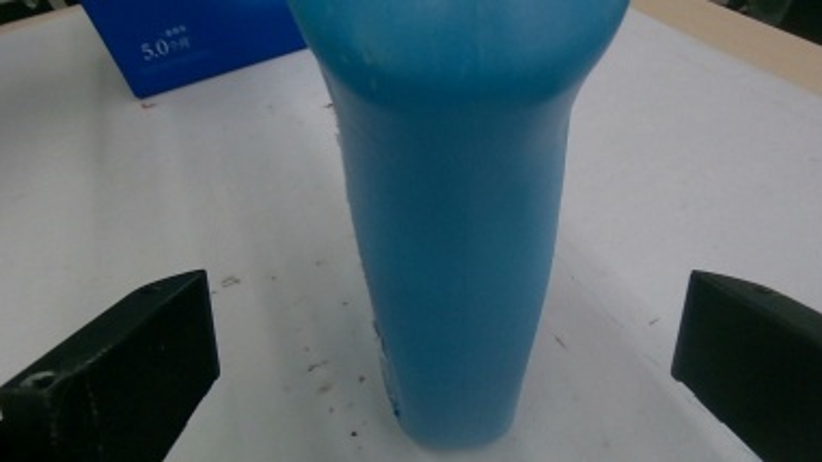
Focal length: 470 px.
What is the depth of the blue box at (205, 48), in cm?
31.6
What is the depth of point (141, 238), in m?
0.247
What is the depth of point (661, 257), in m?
0.210
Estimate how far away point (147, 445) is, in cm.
7.2
